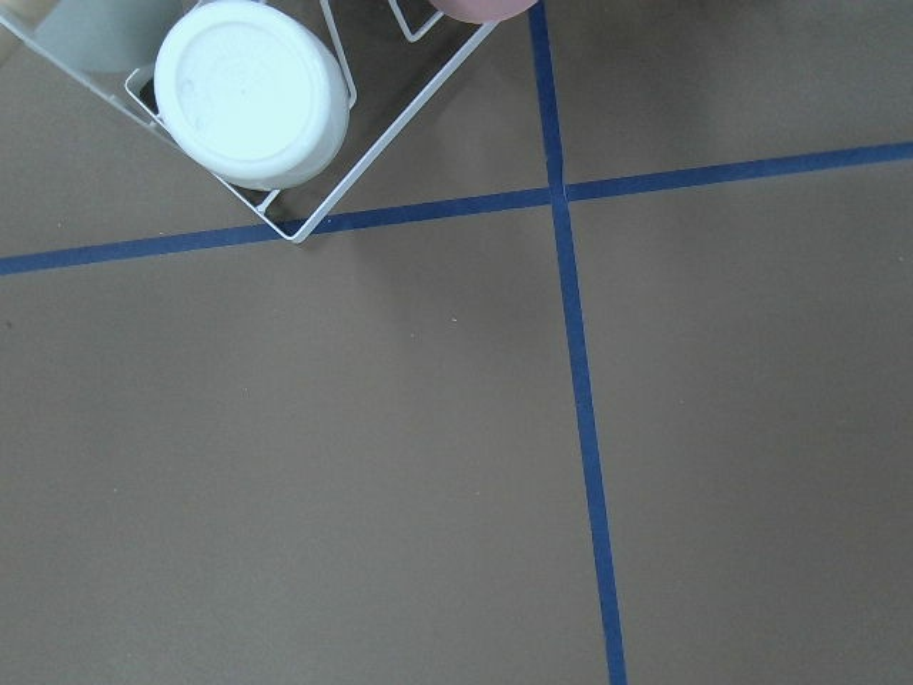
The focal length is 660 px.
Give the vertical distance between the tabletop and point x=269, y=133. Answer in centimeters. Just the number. 15.3
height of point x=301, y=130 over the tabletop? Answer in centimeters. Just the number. 15.1
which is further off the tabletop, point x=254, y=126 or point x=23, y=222 point x=254, y=126
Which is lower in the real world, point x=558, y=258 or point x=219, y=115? point x=558, y=258
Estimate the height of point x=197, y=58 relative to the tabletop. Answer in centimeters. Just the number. 16.4
